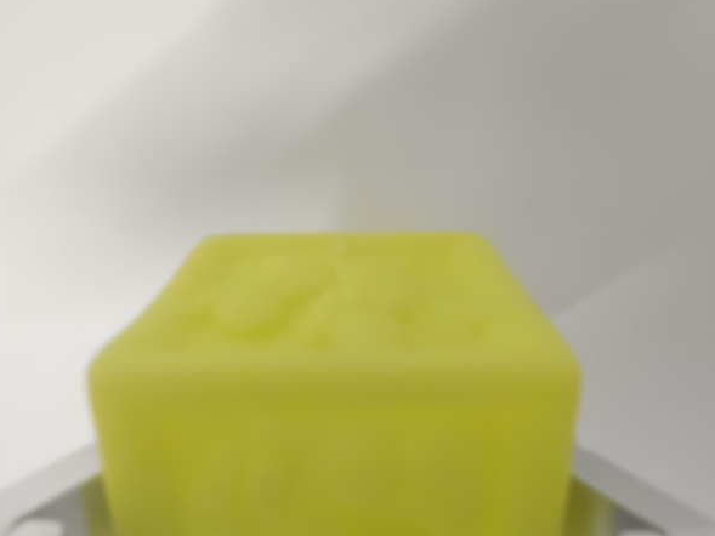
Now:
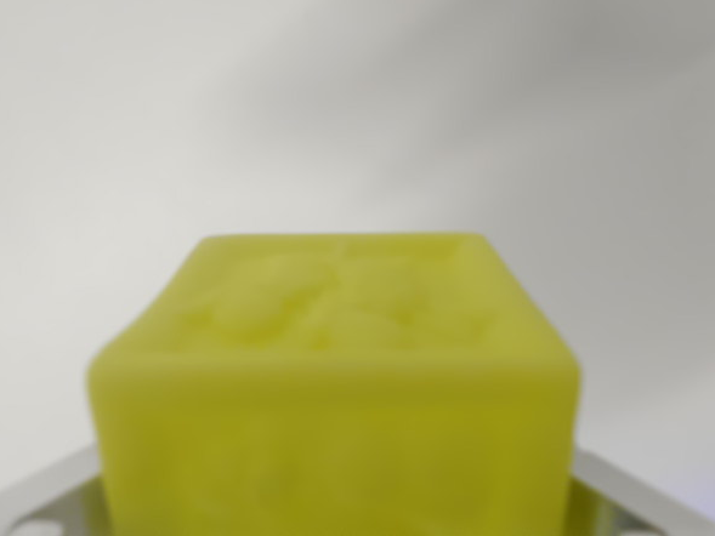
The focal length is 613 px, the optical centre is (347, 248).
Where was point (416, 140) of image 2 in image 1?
[473, 205]
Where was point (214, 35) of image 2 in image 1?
[81, 8]
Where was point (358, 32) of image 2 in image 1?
[364, 1]
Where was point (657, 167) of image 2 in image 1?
out of view
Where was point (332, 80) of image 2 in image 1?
[313, 95]
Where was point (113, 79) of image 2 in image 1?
out of view
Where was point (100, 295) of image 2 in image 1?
out of view
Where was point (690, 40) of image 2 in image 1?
out of view
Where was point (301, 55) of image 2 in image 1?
[253, 46]
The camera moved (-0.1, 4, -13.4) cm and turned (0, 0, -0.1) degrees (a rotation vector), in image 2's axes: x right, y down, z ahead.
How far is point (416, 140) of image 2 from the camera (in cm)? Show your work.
Match in image 1: (473, 205)
Lens distortion: small
With the camera's turn undone = (473, 205) rotated by (0, 0, 0.1) degrees = (473, 205)
Disparity in y = 205 - 140 = 65 px
Pixels from centre = 205 - 248 = -43 px
Depth = (focal length * move down - pixels from centre * move ahead) / disparity = (613 * 4 - (-43) * (-13.4)) / 65 = (2452 - 576.2) / 65 = 1875.8 / 65 = 28.9 cm
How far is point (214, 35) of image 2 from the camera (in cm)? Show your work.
Match in image 1: (81, 8)
Lens distortion: small
With the camera's turn undone = (81, 8) rotated by (0, 0, 0.1) degrees = (81, 8)
Disparity in x = 81 - 214 = -133 px
Pixels from centre = 81 - 347 = -266 px
Depth = (focal length * move right - pixels from centre * move ahead) / disparity = (613 * (-0.1) - (-266) * (-13.4)) / (-133) = (-61.3 - 3564.4) / (-133) = -3625.7 / (-133) = 27.3 cm
